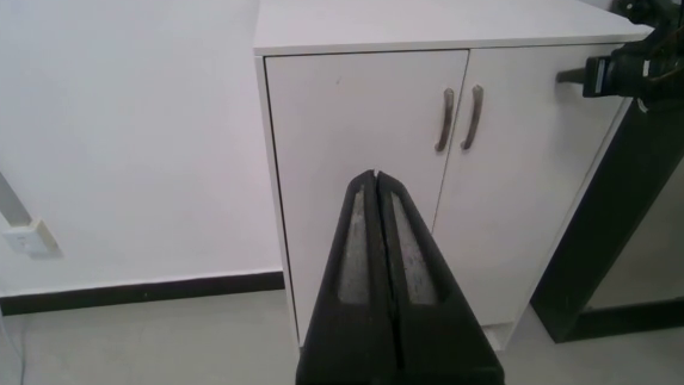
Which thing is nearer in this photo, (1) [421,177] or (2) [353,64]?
(2) [353,64]

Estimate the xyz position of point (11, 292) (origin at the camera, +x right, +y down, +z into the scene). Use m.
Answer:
(-0.823, 0.250, 0.959)

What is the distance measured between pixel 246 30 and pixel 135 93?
236 mm

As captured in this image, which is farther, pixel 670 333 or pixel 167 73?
pixel 670 333

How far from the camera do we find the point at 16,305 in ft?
3.209

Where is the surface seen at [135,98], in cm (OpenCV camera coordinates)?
(-37.5, -17.1, 70.9)

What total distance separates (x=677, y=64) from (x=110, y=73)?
797 mm

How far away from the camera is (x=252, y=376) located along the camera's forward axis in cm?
90.0

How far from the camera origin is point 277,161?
1.619 feet

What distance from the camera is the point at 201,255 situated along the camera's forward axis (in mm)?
968

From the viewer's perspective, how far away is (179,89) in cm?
70.9

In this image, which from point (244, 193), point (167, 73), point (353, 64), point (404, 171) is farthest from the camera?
point (244, 193)

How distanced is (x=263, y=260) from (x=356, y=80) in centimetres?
67.4

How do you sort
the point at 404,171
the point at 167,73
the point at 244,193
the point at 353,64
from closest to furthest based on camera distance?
the point at 353,64
the point at 404,171
the point at 167,73
the point at 244,193

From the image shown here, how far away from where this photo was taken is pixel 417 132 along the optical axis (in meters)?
0.509

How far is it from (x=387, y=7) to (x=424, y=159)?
223 mm

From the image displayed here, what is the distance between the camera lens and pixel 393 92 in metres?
0.468

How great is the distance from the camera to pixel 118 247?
3.004 feet

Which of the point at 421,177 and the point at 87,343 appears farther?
the point at 87,343

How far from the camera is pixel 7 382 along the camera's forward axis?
885 mm

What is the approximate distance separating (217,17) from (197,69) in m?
0.099

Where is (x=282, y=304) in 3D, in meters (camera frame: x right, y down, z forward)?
(-0.159, 0.299, 1.029)

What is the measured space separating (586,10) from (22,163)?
1.022 metres
